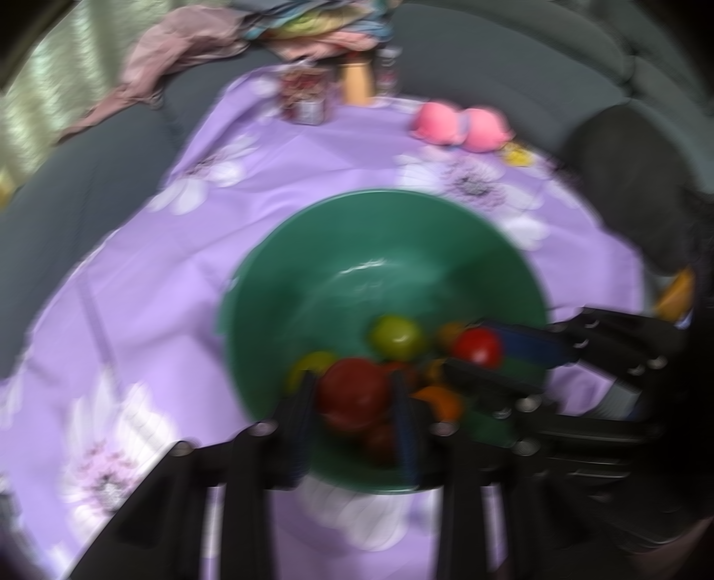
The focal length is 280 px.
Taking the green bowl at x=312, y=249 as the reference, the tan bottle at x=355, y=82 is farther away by 10.1 in.
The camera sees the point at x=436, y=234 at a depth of 8.5 in.
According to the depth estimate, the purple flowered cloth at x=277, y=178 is 12.6 in from the camera.
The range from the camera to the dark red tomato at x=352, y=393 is 4.0 in.
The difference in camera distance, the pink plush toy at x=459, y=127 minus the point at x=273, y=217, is 4.0 in.
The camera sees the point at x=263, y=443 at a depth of 2.7 in.
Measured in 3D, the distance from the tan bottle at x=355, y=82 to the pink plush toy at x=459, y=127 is 11.0 in.
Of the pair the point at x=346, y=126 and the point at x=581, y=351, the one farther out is the point at x=346, y=126.
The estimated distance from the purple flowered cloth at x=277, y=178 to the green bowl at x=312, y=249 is 6.9 in.
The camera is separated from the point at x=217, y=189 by 12.4 in.
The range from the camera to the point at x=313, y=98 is 15.6 in.
